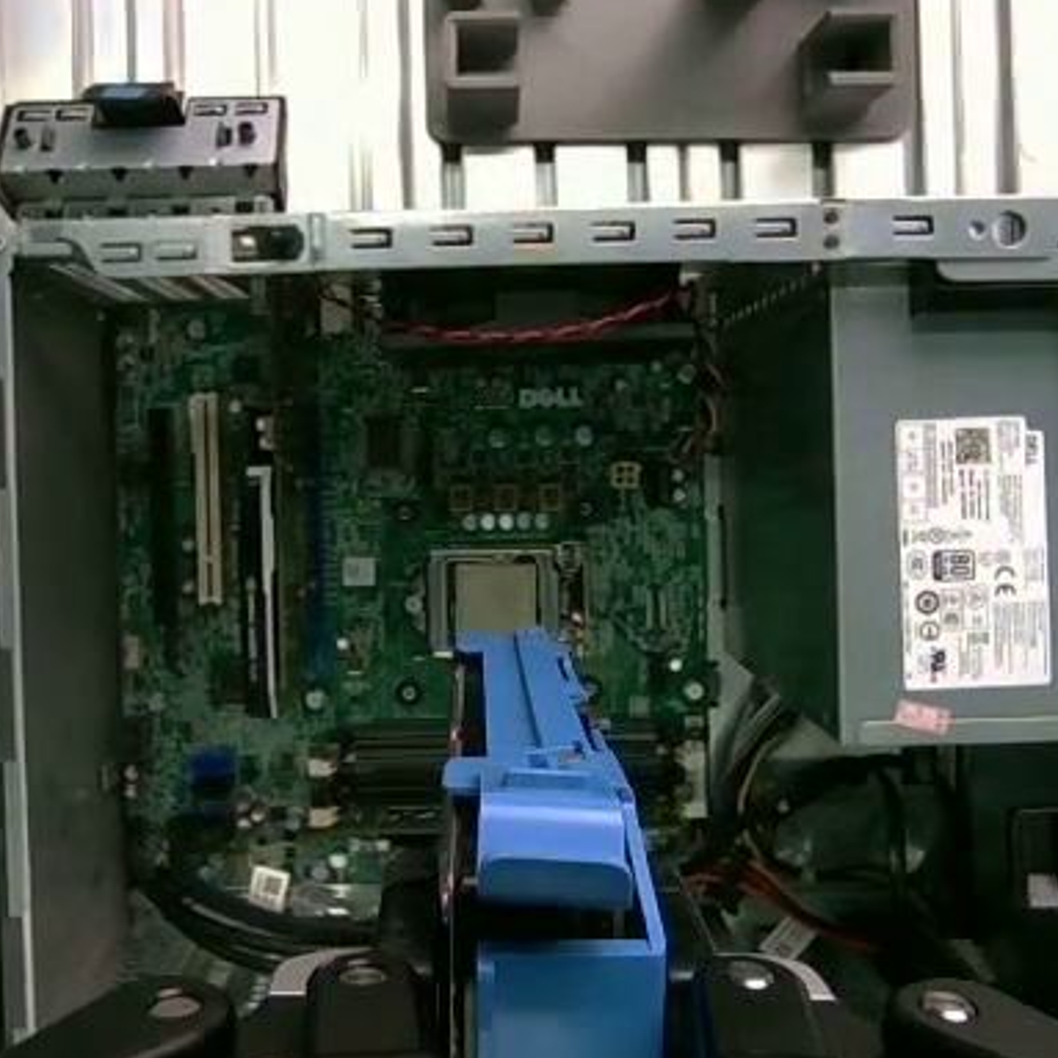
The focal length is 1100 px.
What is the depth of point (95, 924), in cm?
41.7
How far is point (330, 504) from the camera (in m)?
0.451
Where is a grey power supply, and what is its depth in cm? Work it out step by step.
Position in the image: (968, 534)
Edges: (916, 292), (925, 745)
Span in pixels = sqrt((925 - 916)^2 + (745 - 292)^2) = 453 px
Actual span ≈ 12.9 cm
Distance from the camera = focal length * actual span / span in pixels = 1100 * 12.9 / 453 = 31.3 cm
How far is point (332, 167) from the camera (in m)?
0.467
